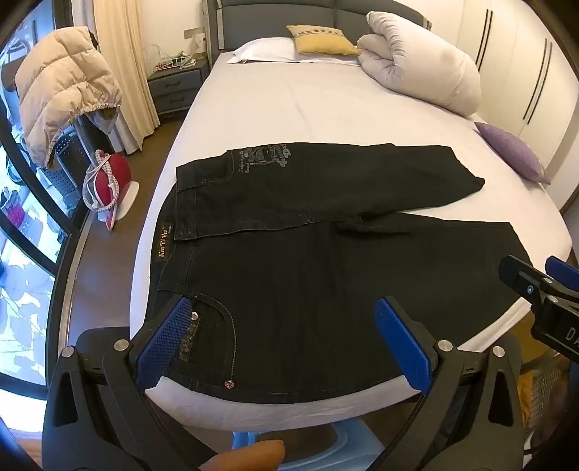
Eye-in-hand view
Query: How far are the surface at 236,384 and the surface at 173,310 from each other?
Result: 0.174 meters
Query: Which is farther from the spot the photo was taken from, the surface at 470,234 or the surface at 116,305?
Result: the surface at 116,305
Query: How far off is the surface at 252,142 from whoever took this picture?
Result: 0.489 meters
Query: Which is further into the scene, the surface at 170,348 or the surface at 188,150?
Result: the surface at 188,150
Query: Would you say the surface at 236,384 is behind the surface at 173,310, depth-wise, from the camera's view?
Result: yes
